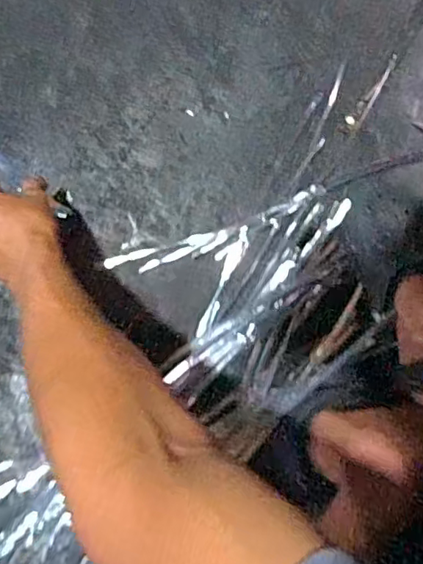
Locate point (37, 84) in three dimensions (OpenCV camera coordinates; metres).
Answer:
(-0.221, -0.251, 0.620)

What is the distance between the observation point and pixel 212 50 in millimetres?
627

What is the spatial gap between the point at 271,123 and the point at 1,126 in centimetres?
33.8

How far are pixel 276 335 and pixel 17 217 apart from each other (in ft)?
1.012

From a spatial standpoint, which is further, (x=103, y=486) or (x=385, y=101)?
(x=385, y=101)

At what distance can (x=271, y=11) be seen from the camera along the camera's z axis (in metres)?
0.623

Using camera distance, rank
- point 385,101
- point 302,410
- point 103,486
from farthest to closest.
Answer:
point 385,101 > point 302,410 > point 103,486

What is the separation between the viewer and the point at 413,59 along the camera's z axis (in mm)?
640

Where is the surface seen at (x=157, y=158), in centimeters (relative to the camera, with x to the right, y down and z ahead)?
(-6.7, -15.7, 62.9)

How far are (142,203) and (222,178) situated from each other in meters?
0.103

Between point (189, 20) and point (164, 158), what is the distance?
19.0cm

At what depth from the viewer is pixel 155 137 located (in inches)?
24.70

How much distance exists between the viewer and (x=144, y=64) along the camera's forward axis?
62.5 centimetres

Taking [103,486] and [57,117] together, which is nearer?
[103,486]

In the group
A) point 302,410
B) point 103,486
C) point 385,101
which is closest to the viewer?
point 103,486

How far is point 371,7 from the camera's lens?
62.9 cm

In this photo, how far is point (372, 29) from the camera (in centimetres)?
63.4

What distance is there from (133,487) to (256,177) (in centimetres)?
44.3

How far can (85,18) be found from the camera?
2.038ft

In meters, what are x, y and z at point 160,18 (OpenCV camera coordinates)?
(-0.068, -0.346, 0.622)

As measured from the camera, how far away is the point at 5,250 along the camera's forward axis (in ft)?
1.502

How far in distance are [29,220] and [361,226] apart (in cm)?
37.9
